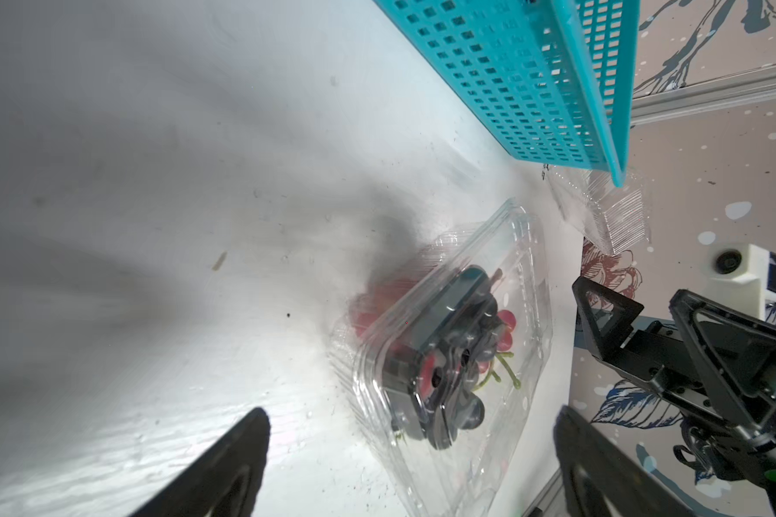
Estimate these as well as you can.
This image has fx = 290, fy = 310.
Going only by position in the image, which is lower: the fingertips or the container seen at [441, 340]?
The fingertips are lower in the image.
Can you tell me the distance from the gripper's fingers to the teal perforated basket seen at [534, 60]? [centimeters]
I estimate 19.1 centimeters.
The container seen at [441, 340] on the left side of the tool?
no
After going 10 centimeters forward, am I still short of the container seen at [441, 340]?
no
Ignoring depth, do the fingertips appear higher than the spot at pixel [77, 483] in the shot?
Yes.
